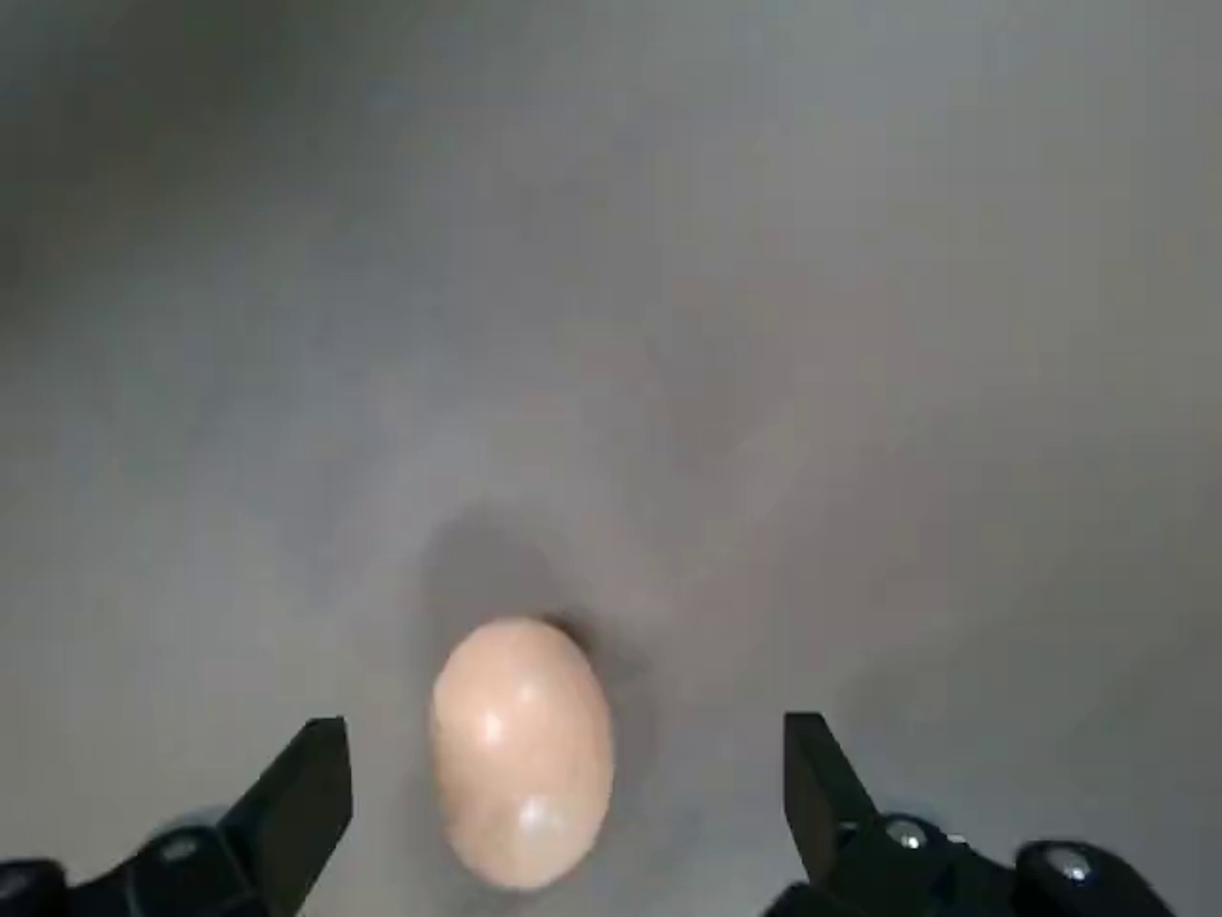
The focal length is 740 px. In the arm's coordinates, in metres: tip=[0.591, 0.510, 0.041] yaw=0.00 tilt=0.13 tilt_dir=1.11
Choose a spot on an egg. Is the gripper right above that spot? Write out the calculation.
Egg: pixel (524, 746)
Spot straight below the gripper: (572, 717)
Gap right in the image ≈ -0.010 m
Gap up in the image ≈ -0.004 m
Image right, in the arm's axes = (cos(yaw), sin(yaw)) = (cos(0.00), sin(0.00)) = (1.000, 0.000)
Image up, in the arm's axes = (-sin(yaw), cos(yaw)) = (0.000, 1.000)
Move = gap right * image right + gap up * image up = -0.010 * (1.000, 0.000) + (-0.004) * (0.000, 1.000) = (-0.010, -0.004) m
New position = tip + move = (0.591, 0.510) + (-0.010, -0.004) = (0.581, 0.506) m
Distance to move = sqrt((-0.010)^2 + (-0.004)^2) = 0.011 m
Lined up (within 0.02 m)? 0.011 < 0.02, so yes
